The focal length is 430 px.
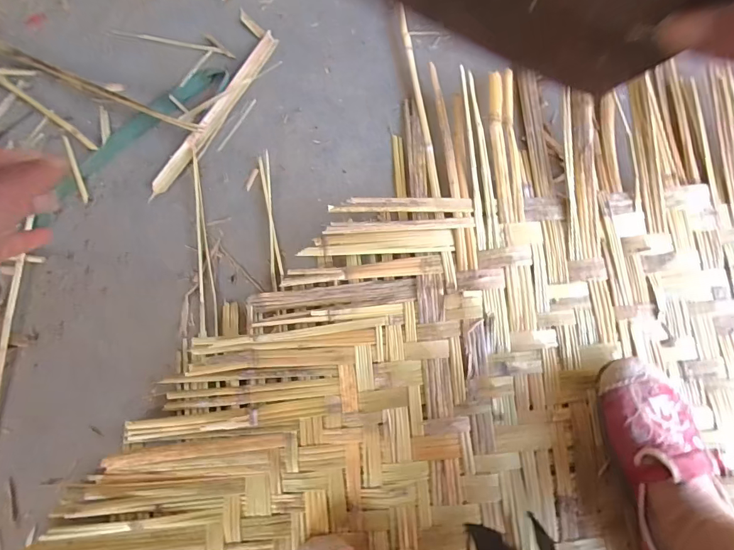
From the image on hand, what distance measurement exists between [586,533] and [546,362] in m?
0.176

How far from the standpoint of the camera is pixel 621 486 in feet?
1.504

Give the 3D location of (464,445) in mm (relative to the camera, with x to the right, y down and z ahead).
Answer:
(102, 180, 455)

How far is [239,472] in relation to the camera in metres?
0.444

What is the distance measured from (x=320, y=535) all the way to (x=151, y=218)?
15.45 inches

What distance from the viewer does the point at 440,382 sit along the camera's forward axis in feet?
1.526

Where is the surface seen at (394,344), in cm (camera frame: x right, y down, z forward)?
(2.9, 7.6, 46.9)

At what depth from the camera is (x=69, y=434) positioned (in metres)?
0.446

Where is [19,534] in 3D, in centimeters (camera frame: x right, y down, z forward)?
(-36.3, 27.1, 43.2)

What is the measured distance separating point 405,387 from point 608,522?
25.0 centimetres

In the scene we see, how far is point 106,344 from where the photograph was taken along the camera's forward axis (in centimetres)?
46.5

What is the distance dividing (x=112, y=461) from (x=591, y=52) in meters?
0.535

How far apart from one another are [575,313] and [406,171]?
25.1cm

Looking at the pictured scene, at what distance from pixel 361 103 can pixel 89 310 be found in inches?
15.66

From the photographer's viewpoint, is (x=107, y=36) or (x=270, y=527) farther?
(x=107, y=36)

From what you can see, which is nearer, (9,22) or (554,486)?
(554,486)

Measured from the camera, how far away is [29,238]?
1.100ft

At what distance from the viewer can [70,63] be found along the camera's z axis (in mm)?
499

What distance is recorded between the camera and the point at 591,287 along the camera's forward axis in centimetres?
49.4

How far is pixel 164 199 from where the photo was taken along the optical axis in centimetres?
48.6
